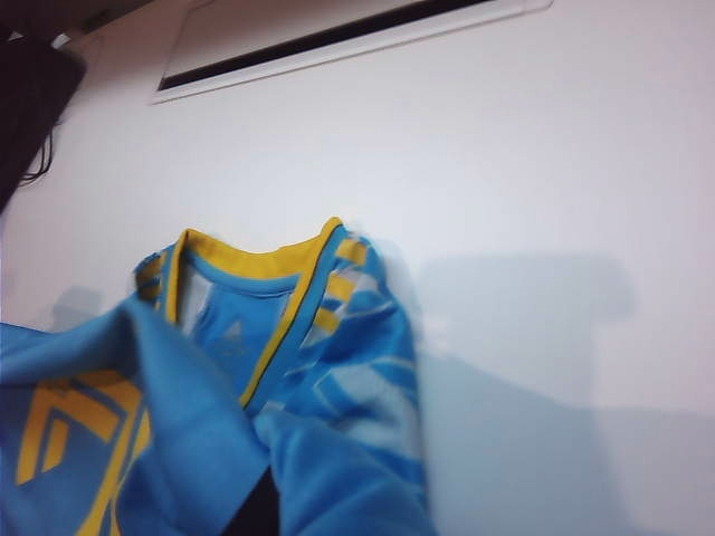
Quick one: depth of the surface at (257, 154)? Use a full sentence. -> From the viewpoint of this photo, the surface at (257, 154) is 0.373 metres away.
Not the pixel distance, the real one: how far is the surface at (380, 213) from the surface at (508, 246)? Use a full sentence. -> The direct distance between the surface at (380, 213) and the surface at (508, 246) works out to 0.079 metres.
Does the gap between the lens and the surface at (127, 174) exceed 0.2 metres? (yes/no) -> Yes.
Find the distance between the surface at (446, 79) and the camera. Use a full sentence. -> The surface at (446, 79) sits 0.287 metres from the camera.
